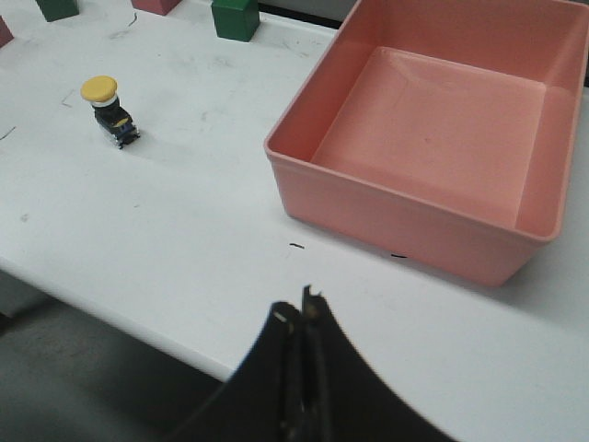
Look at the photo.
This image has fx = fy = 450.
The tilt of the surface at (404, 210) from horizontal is 86°.
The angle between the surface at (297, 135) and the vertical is 4°.
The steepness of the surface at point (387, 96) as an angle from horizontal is 1°.
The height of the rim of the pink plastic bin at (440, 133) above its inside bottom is 10 centimeters.
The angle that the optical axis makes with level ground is 56°.
